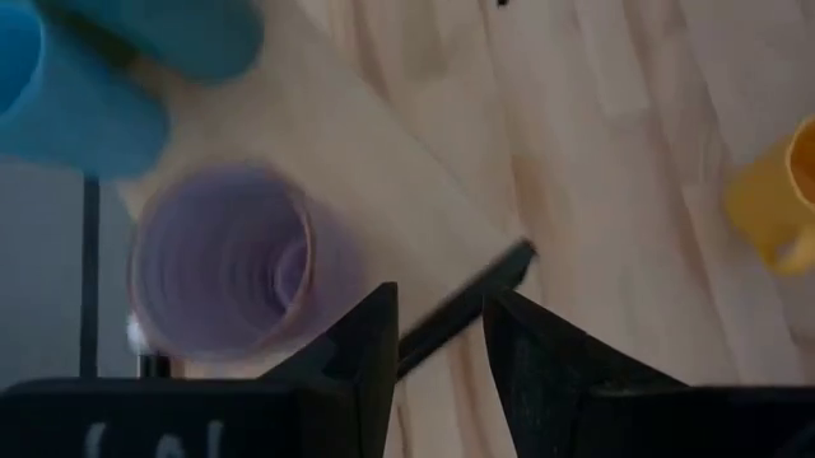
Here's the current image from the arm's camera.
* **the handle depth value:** 27 centimeters.
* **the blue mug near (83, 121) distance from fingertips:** 26 centimeters.
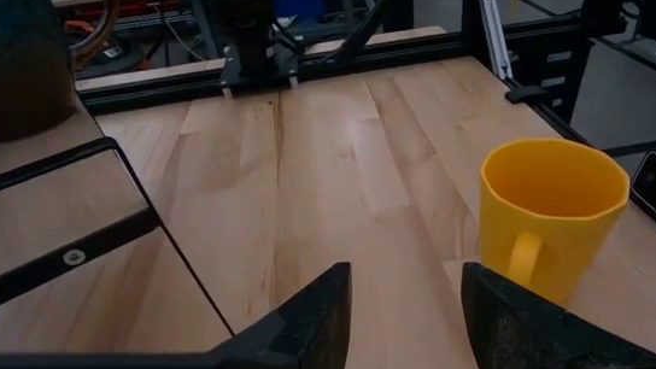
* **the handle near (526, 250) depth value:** 22 centimeters.
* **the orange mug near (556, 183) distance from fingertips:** 22 centimeters.
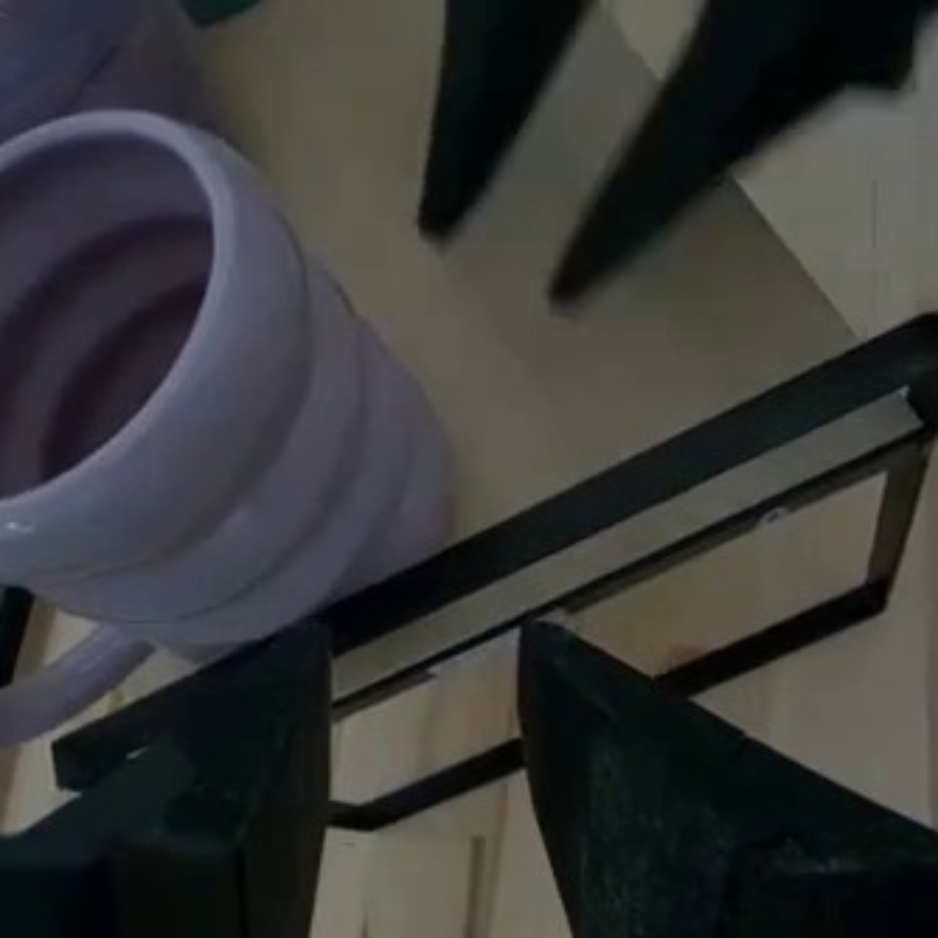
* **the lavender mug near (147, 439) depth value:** 13 centimeters.
